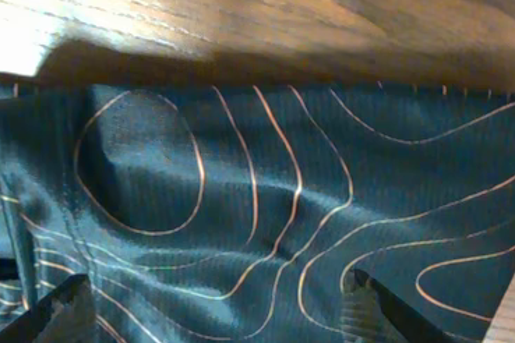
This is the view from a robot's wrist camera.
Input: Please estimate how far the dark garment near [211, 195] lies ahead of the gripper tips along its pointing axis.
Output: approximately 0.052 meters
